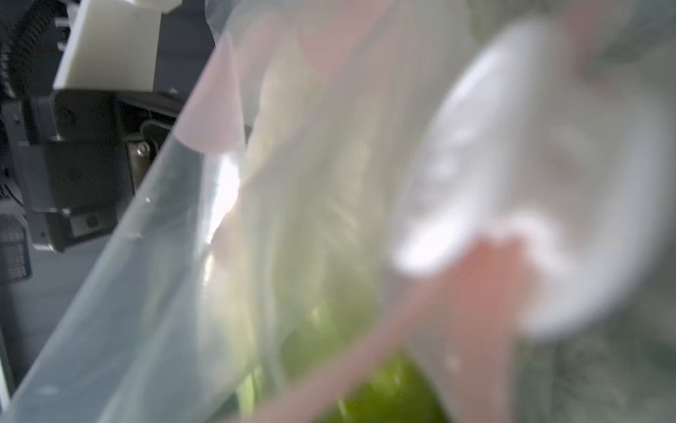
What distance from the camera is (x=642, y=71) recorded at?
0.084 metres

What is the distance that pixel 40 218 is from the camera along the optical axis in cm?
16.1

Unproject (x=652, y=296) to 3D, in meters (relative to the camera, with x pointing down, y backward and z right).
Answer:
(0.020, -0.088, 0.078)

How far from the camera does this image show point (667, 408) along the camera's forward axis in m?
0.088

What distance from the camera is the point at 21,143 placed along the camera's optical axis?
0.502 ft

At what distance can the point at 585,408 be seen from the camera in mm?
108

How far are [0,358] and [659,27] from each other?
782mm

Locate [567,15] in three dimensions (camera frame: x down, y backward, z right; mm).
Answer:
(-50, -98, 64)

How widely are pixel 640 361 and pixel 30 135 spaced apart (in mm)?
216

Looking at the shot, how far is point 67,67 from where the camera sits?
0.161 m

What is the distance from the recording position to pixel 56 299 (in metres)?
0.585

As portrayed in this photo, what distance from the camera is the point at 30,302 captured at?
57.3cm

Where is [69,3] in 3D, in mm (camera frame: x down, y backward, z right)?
(-87, -171, -120)

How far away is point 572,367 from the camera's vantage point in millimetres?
111
